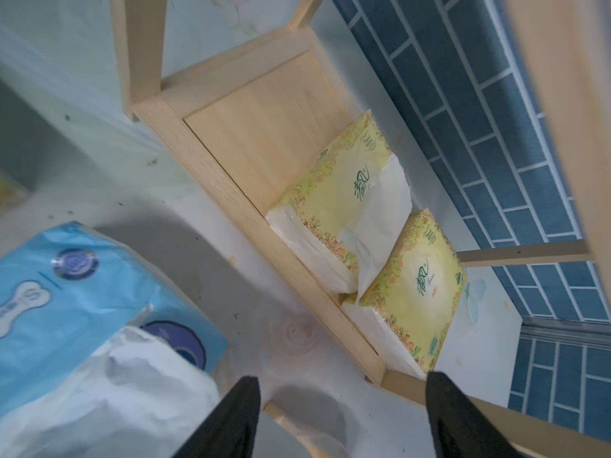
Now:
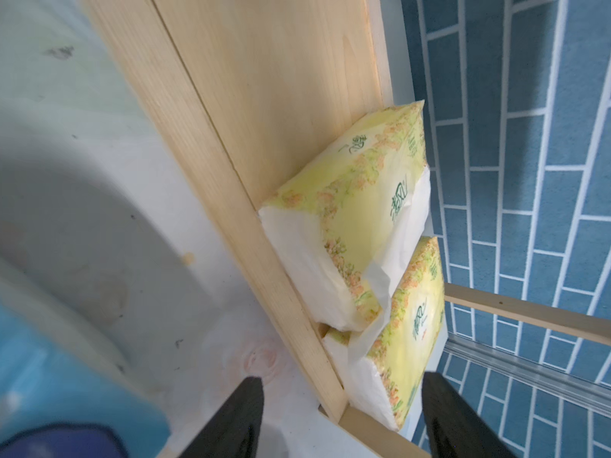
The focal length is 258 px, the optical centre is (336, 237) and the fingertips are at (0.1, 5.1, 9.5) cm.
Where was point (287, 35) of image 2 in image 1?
[262, 108]
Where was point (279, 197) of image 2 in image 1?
[274, 204]
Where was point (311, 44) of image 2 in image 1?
[282, 106]
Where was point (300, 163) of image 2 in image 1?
[291, 181]
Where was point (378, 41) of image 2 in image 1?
[336, 82]
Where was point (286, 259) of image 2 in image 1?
[292, 246]
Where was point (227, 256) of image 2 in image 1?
[255, 253]
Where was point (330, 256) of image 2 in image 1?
[310, 230]
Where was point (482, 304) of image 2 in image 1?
[504, 258]
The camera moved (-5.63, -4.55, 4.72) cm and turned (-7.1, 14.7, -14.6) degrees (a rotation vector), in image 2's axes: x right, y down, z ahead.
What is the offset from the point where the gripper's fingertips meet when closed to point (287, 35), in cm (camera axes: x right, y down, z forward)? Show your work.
Same point in image 1: (262, 108)
Lens distortion: small
Corrected for the turn = (262, 108) rotated by (7.1, -14.7, 14.6) degrees = (222, 22)
Shift in x = 222 − 287 = -65 px
Pixels from centre = 222 − 336 = -114 px
Depth = (focal length × move right − pixels from centre × move ahead) / shift = (258 × (-5.63) − (-114) × 4.72) / (-65) = (-1452.54 − (-538.08)) / (-65) = -914.46 / (-65) = 14.1 cm
Right of the camera ≈ -2.7 cm
Down from the camera ≈ -10.4 cm
From the fingertips = (right, down, depth) − fingertips = (-2.7, -10.4, 14.1) − (0.1, 5.1, 9.5) = (-2.8, -15.5, 4.6) cm
If I closed now, would that point be between the fingertips? no
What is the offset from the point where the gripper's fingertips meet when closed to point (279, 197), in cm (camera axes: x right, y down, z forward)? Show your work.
Same point in image 1: (274, 204)
Lens distortion: small
Corrected for the turn = (274, 204) rotated by (7.1, -14.7, 14.6) degrees = (212, 140)
Shift in x = 212 − 279 = -67 px
Pixels from centre = 212 − 336 = -124 px
Depth = (focal length × move right − pixels from centre × move ahead) / shift = (258 × (-5.63) − (-124) × 4.72) / (-67) = (-1452.54 − (-585.28)) / (-67) = -867.26 / (-67) = 12.9 cm
Right of the camera ≈ -2.8 cm
Down from the camera ≈ -1.8 cm
From the fingertips = (right, down, depth) − fingertips = (-2.8, -1.8, 12.9) − (0.1, 5.1, 9.5) = (-2.9, -6.9, 3.4) cm
If I closed now, would that point be between the fingertips? no
